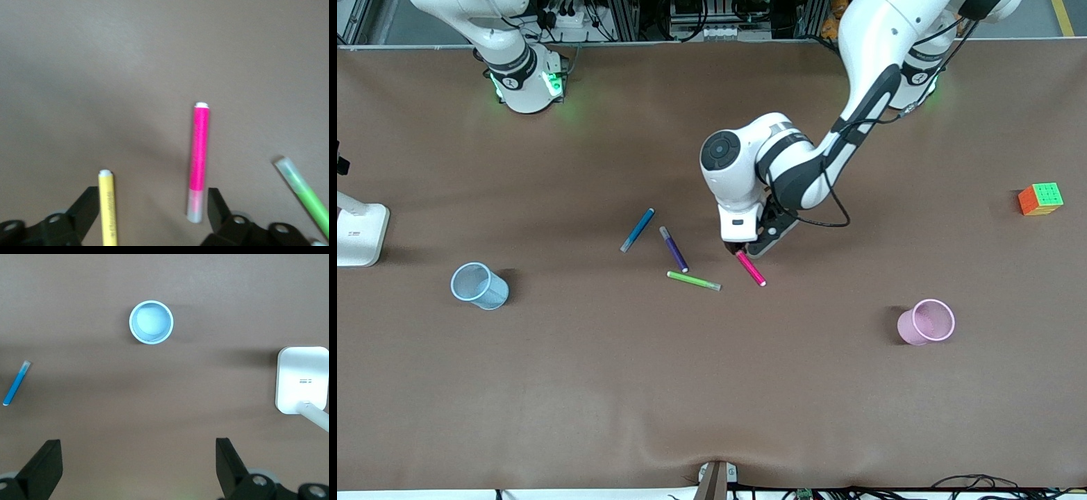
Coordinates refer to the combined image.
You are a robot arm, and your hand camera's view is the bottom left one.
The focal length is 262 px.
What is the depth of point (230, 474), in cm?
11.8
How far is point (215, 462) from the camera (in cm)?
68.5
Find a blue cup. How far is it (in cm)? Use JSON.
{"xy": [151, 322], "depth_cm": 62.1}
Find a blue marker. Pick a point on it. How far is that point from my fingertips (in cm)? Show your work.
Where the fingertips would meet: pixel (139, 443), depth ~ 16.4 cm
Blue marker: pixel (16, 382), depth ~ 65.4 cm
Ahead = object depth - fingertip depth = 65.4 - 16.4 = 49.0 cm
Right of the fingertips ~ -34.1 cm
Down from the fingertips ~ 2.7 cm
Straight-line distance = sqrt(ahead**2 + right**2 + down**2) = sqrt(49.0**2 + (-34.1)**2 + 2.7**2) = 59.8 cm
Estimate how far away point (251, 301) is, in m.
0.614
